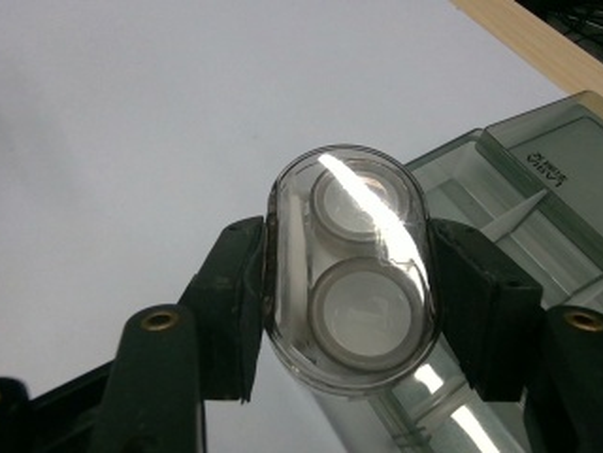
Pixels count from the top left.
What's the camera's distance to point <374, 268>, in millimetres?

approx. 78 millimetres

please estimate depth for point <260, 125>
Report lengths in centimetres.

approx. 27 centimetres

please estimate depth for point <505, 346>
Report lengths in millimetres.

approx. 70 millimetres

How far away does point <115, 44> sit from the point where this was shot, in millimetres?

approx. 302 millimetres

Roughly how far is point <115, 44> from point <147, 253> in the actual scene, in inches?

approx. 7 inches

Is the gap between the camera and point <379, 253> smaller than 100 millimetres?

yes

